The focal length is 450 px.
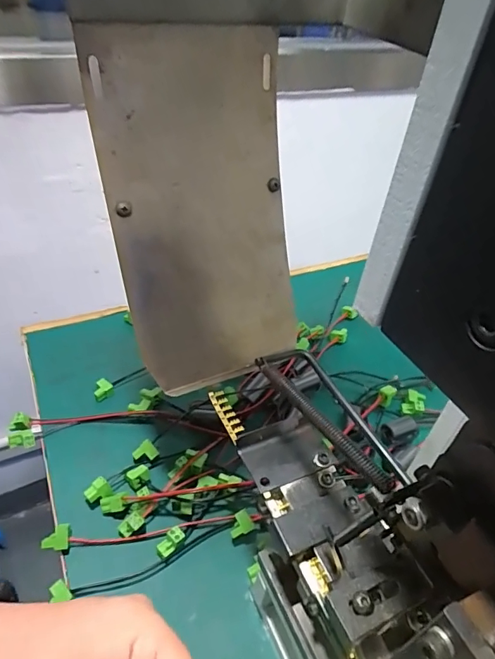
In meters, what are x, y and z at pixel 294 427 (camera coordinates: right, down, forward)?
(0.029, 0.060, 0.275)

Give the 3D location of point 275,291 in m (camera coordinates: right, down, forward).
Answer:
(0.020, -0.028, 0.331)

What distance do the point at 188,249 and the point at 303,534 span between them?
0.619 ft

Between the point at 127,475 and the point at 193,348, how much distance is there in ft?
0.43

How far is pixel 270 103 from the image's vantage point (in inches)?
11.68

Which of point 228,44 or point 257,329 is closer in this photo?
point 228,44

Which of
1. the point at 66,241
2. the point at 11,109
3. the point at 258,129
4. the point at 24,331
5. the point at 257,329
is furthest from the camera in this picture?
the point at 66,241

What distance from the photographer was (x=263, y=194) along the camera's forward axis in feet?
1.03

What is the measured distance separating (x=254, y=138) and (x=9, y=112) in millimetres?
454

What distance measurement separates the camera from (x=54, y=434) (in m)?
0.39

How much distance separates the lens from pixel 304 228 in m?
0.47

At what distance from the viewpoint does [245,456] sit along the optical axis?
261 millimetres

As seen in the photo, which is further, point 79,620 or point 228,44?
point 228,44

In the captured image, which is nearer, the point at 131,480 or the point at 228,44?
the point at 228,44

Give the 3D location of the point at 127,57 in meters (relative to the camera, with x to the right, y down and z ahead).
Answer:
(-0.066, -0.149, 0.246)

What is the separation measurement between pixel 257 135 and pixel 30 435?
11.75 inches

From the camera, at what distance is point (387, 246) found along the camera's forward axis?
0.12 metres

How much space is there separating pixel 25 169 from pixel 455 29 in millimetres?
706

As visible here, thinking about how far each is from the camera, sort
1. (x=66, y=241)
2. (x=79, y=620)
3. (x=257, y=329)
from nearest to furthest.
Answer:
(x=79, y=620)
(x=257, y=329)
(x=66, y=241)

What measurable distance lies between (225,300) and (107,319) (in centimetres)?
23.5

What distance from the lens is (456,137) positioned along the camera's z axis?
9.7 centimetres

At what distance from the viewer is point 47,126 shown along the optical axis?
0.61 meters

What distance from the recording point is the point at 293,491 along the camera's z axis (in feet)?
0.81
